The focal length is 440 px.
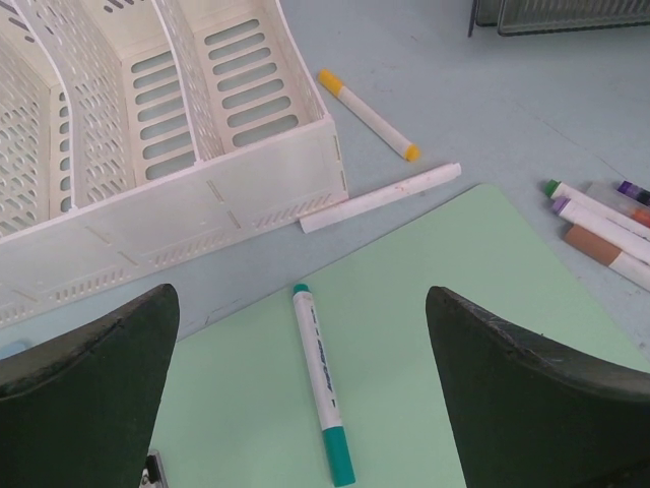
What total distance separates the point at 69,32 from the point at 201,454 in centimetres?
32.6

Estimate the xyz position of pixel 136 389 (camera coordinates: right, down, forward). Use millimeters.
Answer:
(-50, 38, 112)

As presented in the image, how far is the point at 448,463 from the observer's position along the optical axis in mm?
243

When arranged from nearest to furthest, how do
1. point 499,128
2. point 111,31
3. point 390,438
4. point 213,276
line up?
point 390,438
point 213,276
point 499,128
point 111,31

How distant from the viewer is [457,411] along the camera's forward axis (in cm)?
12.2

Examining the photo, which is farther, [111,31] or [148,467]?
[111,31]

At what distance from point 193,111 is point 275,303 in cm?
14.1

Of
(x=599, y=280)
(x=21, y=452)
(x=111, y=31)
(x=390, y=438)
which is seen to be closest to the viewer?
(x=21, y=452)

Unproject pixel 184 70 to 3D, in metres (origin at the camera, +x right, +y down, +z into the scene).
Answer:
(-0.100, -0.123, 0.305)

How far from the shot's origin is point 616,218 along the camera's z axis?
284 mm

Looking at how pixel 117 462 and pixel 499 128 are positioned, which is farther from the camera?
pixel 499 128

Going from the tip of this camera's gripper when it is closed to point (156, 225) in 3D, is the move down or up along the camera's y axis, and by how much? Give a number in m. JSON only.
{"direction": "up", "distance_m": 0.031}

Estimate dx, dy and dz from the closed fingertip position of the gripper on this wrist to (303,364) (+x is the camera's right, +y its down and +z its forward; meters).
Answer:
(-0.005, 0.059, 0.129)

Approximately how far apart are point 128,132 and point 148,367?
326mm

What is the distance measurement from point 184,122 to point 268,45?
0.11 m

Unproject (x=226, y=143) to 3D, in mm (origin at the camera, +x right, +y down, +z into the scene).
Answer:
(-84, -85, 367)

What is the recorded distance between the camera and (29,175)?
353 millimetres

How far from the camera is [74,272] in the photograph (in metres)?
0.29

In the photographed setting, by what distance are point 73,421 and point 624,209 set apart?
1.072 feet

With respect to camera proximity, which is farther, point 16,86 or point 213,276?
point 16,86

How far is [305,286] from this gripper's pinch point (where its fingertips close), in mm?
147

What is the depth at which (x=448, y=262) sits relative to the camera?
29.6cm

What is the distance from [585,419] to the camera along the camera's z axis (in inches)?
2.67

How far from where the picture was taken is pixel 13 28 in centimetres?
38.4

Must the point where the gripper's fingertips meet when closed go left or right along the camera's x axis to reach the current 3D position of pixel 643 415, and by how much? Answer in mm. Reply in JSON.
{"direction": "right", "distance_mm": 49}

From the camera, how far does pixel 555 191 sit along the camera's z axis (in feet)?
0.99

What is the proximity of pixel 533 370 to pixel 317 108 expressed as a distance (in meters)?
0.23
